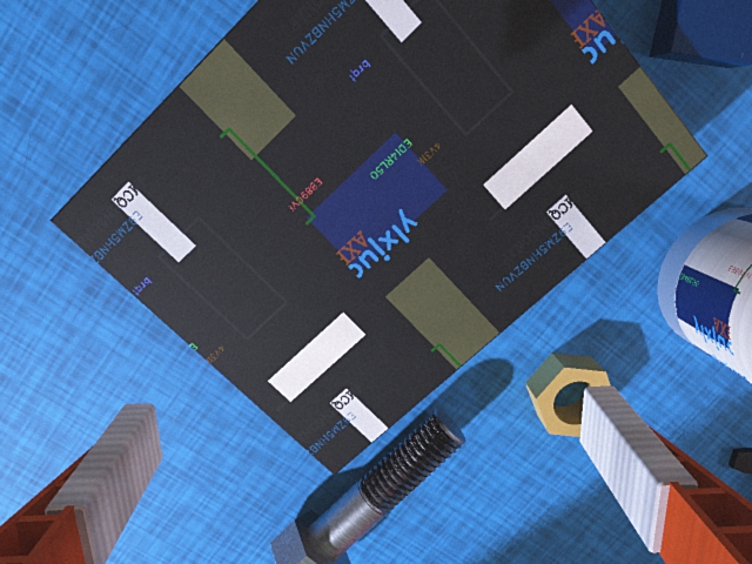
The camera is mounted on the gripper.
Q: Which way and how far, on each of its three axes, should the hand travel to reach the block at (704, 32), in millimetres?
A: right 126 millimeters, then up 97 millimeters, then forward 110 millimeters
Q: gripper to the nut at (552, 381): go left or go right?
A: right
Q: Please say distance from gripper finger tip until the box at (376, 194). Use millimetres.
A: ~99 millimeters
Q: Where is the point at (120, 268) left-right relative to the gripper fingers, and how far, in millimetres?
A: left 92 millimeters
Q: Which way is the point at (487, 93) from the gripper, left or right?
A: right
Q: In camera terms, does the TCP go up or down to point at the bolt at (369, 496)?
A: down
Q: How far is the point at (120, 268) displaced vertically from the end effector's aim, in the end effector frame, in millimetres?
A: up 13 millimeters
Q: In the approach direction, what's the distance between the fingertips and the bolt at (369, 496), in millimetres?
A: ~95 millimeters
